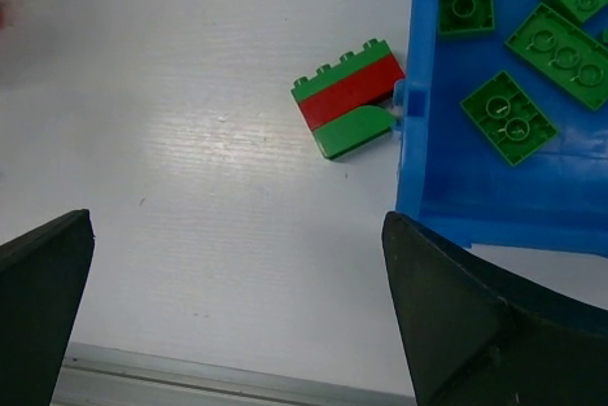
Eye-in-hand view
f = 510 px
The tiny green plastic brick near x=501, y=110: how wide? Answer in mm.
roughly 31 mm
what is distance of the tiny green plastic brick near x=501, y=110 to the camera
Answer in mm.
roughly 294 mm
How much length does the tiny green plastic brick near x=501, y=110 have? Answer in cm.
roughly 4.7 cm
